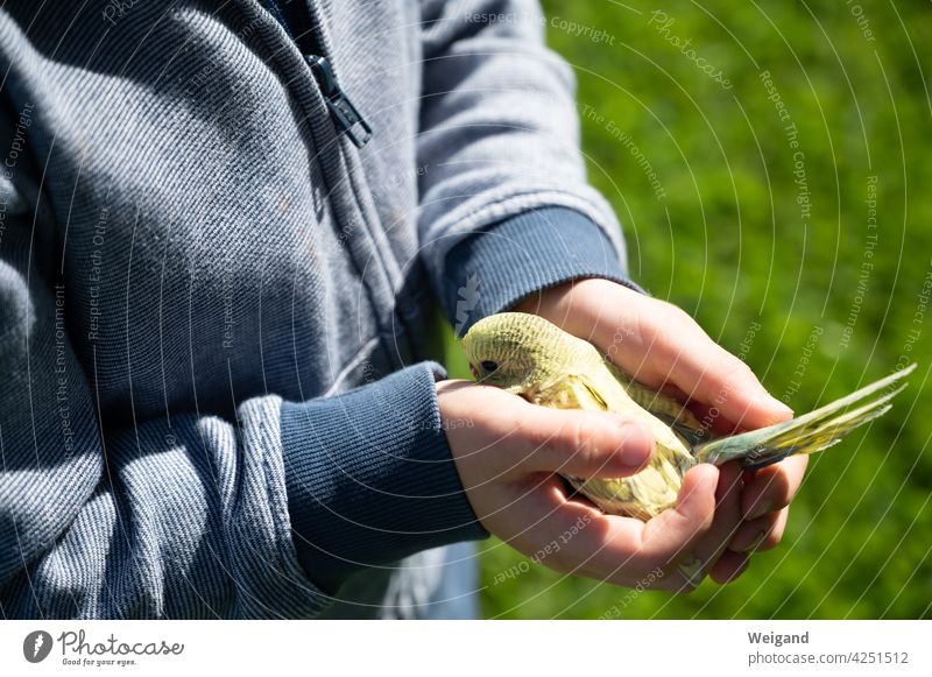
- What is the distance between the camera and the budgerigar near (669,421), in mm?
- about 475 mm
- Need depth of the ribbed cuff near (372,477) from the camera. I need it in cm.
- about 46.8 cm
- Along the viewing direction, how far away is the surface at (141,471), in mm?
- about 457 mm
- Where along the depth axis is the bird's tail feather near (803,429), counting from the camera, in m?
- about 0.437 m
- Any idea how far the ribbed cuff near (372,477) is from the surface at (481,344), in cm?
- about 6.6 cm
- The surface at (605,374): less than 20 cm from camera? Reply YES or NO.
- NO
